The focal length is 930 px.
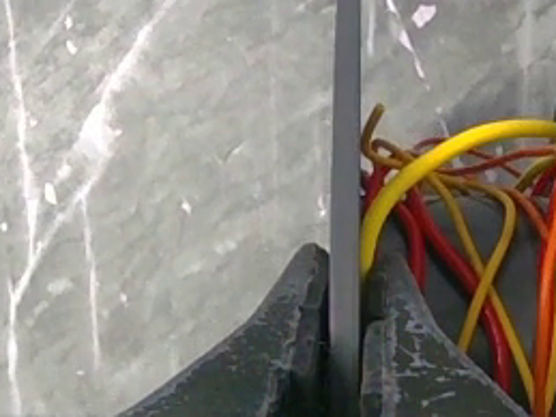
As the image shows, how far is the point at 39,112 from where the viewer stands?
34.1 cm

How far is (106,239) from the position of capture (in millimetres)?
335

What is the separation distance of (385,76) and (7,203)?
0.141 metres

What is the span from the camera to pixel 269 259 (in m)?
0.324

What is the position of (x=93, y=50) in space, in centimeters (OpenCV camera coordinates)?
(-6.4, -5.7, 33.8)

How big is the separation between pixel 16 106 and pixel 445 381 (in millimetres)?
279

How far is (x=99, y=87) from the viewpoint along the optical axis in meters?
0.337

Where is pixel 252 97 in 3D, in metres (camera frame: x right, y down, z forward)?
(-0.008, -0.039, 0.327)

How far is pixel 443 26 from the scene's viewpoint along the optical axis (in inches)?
12.40

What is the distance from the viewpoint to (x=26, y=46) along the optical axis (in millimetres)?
342

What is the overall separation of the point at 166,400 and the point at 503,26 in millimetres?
252

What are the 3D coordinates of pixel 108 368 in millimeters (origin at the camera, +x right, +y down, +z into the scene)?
(-57, 55, 334)

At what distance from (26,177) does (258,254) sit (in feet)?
0.287

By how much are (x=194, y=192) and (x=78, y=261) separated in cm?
4.7

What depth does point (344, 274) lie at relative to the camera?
0.389 ft

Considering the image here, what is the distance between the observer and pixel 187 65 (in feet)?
1.087

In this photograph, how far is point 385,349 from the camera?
10.0 centimetres
